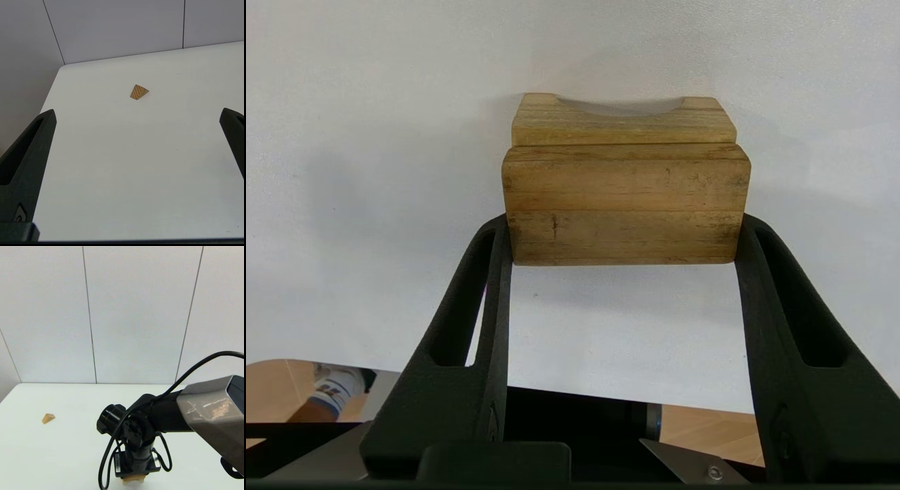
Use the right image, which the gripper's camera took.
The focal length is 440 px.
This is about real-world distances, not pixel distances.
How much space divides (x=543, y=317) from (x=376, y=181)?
8.3 cm

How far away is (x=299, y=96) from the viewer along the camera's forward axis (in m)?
0.14

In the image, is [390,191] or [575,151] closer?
[575,151]

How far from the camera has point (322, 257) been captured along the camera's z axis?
0.17m

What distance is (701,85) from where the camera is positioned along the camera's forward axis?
0.13 meters

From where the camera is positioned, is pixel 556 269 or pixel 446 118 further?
pixel 556 269

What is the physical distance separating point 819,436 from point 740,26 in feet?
0.34

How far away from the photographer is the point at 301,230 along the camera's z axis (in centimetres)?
16.3

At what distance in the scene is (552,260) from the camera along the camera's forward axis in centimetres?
13.5

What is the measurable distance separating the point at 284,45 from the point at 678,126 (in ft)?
0.38

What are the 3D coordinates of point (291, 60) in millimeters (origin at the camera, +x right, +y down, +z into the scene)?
(-83, -55, 130)

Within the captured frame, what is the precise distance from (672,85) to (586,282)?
0.262ft

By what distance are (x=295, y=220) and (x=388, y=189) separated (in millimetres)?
40

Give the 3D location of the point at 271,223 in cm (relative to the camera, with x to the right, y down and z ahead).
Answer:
(-11.1, -0.8, 16.2)

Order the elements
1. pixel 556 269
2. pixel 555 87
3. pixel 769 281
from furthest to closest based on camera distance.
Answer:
1. pixel 556 269
2. pixel 555 87
3. pixel 769 281

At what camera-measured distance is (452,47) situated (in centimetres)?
12.5

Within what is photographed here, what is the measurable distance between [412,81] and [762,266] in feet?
0.37

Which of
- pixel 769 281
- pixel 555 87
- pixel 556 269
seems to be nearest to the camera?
pixel 769 281

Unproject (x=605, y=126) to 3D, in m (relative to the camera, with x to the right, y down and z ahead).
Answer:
(0.009, -0.034, 0.125)

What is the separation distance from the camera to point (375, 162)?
0.480ft

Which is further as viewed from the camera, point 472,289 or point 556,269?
point 556,269

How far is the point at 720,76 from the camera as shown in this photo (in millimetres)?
128

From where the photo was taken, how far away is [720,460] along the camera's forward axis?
27.0cm
